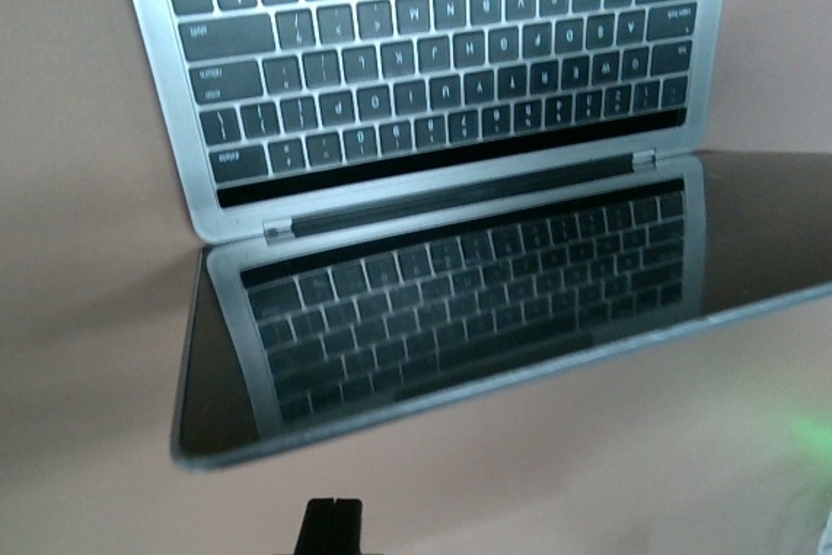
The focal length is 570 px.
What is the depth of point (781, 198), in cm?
23.8
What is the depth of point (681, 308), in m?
0.161
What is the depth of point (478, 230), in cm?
26.0
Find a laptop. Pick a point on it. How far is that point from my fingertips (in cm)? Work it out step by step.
Where the fingertips would meet: at (334, 531), depth ≈ 16.4 cm
Laptop: at (442, 179), depth ≈ 30.8 cm
Ahead = object depth - fingertip depth = 30.8 - 16.4 = 14.4 cm
Right of the fingertips ≈ 5.0 cm
Down from the fingertips ≈ -13.8 cm
Straight-line distance = sqrt(ahead^2 + right^2 + down^2) = sqrt(14.4^2 + 5.0^2 + (-13.8)^2) = 20.6 cm
